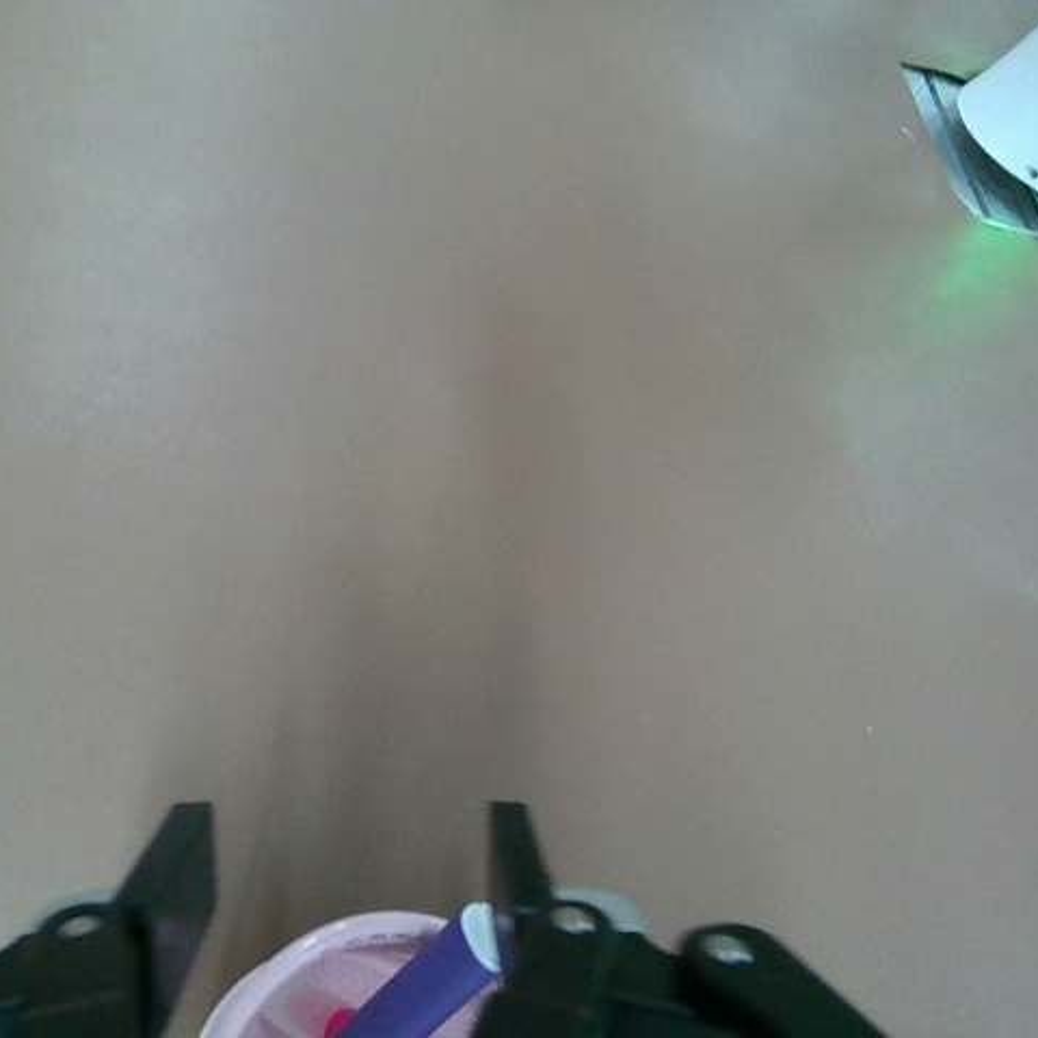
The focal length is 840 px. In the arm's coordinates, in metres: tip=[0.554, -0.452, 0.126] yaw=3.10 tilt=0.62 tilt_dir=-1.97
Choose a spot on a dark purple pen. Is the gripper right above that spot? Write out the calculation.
Dark purple pen: at (433, 987)
Where the gripper would land: (276, 896)
Error right in the picture ≈ 0.025 m
Error up in the picture ≈ -0.025 m
Picture right, in the arm's axes = (cos(yaw), sin(yaw)) = (cos(3.10), sin(3.10)) = (-0.999, 0.042)
Picture up, in the arm's axes = (-sin(yaw), cos(yaw)) = (-0.042, -0.999)
Move = error right · picture right + error up · picture up = 0.025 · (-0.999, 0.042) + (-0.025) · (-0.042, -0.999) = (-0.024, 0.026) m
New position = tip + move = (0.554, -0.452) + (-0.024, 0.026) = (0.530, -0.426) m
Distance to move = √((-0.024)² + 0.026²) = 0.035 m
Lined up (within 0.02 m)? 0.035 ≥ 0.02, so no
